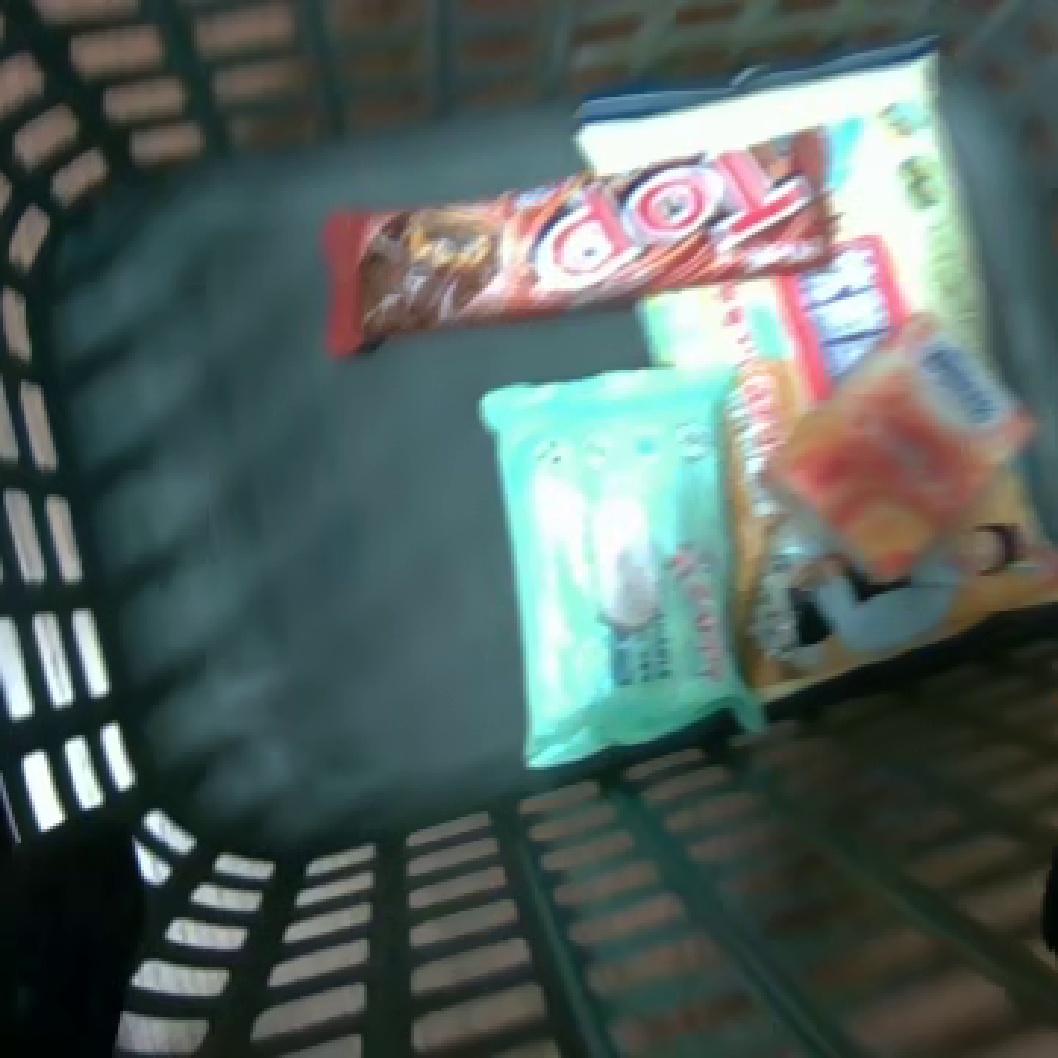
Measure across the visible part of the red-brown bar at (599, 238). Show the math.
Physical size ≈ 17.2 cm
Endpoints: (330, 285), (826, 200)
Size in pixels = √((826 − 330)² + (285 − 200)²) = 503 px
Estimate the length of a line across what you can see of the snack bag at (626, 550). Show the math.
Physical size ≈ 12.0 cm
Endpoints: (604, 374), (650, 738)
Size in pixels = √((650 − 604)² + (738 − 374)²) = 367 px
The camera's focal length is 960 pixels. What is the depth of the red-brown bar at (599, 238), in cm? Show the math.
Depth = focal length × physical size ÷ size in pixels = 960 × 17.2 ÷ 503 = 32.8 cm
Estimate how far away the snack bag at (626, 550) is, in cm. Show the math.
Depth = focal length × physical size ÷ size in pixels = 960 × 12.0 ÷ 367 = 31.4 cm
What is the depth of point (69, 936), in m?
0.088
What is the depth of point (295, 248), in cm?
32.6
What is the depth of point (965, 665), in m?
0.334
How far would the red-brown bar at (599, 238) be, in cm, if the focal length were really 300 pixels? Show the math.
Depth = focal length × physical size ÷ size in pixels = 300 × 17.2 ÷ 503 = 10.3 cm
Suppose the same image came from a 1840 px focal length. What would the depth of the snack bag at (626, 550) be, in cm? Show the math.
Depth = focal length × physical size ÷ size in pixels = 1840 × 12.0 ÷ 367 = 60.2 cm
